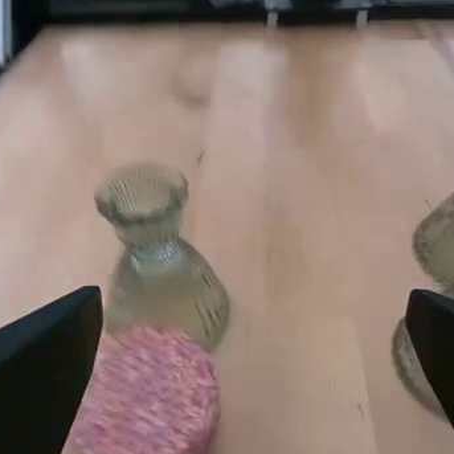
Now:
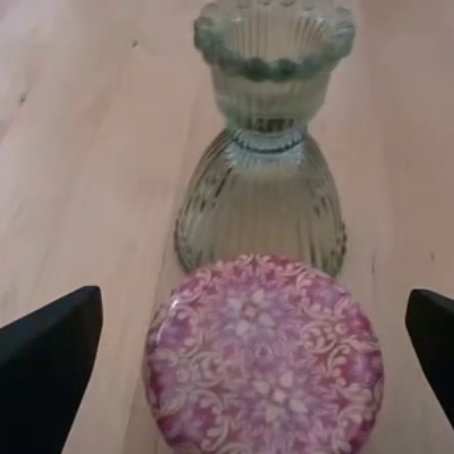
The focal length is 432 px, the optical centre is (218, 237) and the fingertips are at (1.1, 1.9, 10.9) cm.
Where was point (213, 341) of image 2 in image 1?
[112, 383]
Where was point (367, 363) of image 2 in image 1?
[206, 393]
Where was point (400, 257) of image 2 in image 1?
[270, 321]
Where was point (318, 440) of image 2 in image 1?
[169, 442]
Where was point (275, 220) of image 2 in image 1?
[171, 301]
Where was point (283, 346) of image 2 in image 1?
[155, 384]
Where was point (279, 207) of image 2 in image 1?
[168, 293]
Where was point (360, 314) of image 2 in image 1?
[208, 362]
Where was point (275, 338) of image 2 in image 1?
[151, 379]
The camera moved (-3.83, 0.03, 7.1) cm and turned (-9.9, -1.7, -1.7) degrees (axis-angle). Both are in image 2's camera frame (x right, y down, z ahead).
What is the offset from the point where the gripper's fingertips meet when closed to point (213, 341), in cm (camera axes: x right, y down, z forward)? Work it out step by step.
Same point in image 1: (112, 383)
Lens distortion: small
With the camera's turn undone = (112, 383) rotated by (9.9, 1.7, 1.7) degrees = (127, 300)
Shift in x = 127 - 213 = -86 px
Pixels from centre = 127 - 218 = -91 px
Depth = (focal length * move right - pixels from centre * move ahead) / shift = (432 * (-3.83) - (-91) * 7.1) / (-86) = (-1654.56 - (-646.1)) / (-86) = -1008.46 / (-86) = 11.7 cm
Right of the camera = (x - centre x) * depth / focal length = (213 - 218) * 11.7 / 432 = -0.1 cm
Down from the camera = (y - centre y) * depth / focal length = (341 - 237) * 11.7 / 432 = 2.8 cm
From the fingertips = (right, down, depth) - fingertips = (-0.1, 2.8, 11.7) - (1.1, 1.9, 10.9) = (-1.2, 0.9, 0.8) cm
Between the fingers? maybe
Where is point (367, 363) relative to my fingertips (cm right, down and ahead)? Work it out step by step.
Same point in image 1: (206, 393)
Lens distortion: small
With the camera's turn undone = (206, 393) rotated by (9.9, 1.7, 1.7) degrees = (216, 313)
Shift in x = 216 - 367 = -151 px
Pixels from centre = 216 - 218 = -2 px
Depth = (focal length * move right - pixels from centre * move ahead) / shift = (432 * (-3.83) - (-2) * 7.1) / (-151) = (-1654.56 - (-14.2)) / (-151) = -1640.36 / (-151) = 10.9 cm
Right of the camera = (x - centre x) * depth / focal length = (367 - 218) * 10.9 / 432 = 3.8 cm
Down from the camera = (y - centre y) * depth / focal length = (363 - 237) * 10.9 / 432 = 3.2 cm
From the fingertips = (right, down, depth) - fingertips = (3.8, 3.2, 10.9) - (1.1, 1.9, 10.9) = (2.7, 1.3, 0.0) cm
Between the fingers? maybe
